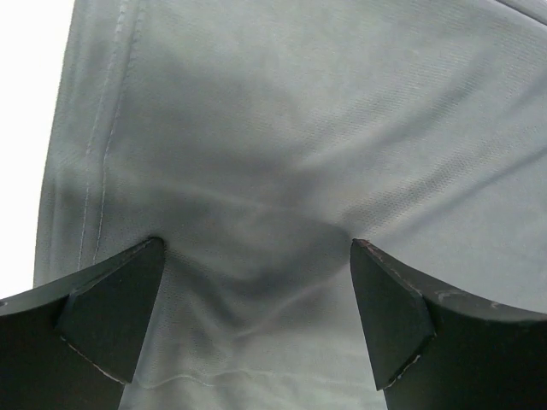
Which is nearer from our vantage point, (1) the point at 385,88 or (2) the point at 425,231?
(1) the point at 385,88

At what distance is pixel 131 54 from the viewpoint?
12.2 centimetres

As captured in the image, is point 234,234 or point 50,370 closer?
point 50,370

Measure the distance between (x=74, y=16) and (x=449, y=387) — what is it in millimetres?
156

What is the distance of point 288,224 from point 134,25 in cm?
9.9

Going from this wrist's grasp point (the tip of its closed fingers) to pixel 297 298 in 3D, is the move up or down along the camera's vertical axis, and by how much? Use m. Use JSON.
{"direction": "down", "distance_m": 0.029}

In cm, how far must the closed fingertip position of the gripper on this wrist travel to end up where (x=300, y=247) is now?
2.3

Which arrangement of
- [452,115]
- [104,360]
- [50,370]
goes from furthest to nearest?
[452,115] → [104,360] → [50,370]

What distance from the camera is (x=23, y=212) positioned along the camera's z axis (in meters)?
0.136

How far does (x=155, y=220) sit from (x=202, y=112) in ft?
0.166

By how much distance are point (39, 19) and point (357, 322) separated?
192 mm

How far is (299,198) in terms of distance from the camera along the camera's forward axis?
15.0 cm

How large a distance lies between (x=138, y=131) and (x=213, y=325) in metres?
0.099

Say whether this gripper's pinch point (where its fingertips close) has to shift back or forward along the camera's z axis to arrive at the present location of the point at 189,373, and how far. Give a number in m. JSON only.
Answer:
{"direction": "forward", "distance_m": 0.027}

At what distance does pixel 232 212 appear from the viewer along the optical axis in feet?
0.487

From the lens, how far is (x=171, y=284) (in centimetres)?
15.6

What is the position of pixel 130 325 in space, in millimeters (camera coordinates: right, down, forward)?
(-48, 41, 116)

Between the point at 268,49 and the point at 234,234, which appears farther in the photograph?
the point at 234,234

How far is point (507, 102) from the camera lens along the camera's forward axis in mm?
152

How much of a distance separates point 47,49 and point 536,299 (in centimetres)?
27.0

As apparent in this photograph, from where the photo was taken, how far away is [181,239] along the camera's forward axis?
0.490 ft

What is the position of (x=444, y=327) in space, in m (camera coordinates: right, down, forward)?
(0.037, 0.025, 0.070)

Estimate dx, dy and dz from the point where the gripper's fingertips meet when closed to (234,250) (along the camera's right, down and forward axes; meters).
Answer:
(-0.009, 0.003, 0.004)

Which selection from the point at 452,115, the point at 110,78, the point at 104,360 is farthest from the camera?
the point at 452,115

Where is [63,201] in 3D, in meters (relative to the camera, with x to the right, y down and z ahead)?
(-0.083, -0.003, 0.136)

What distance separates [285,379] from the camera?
0.187 meters

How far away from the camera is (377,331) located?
113 millimetres
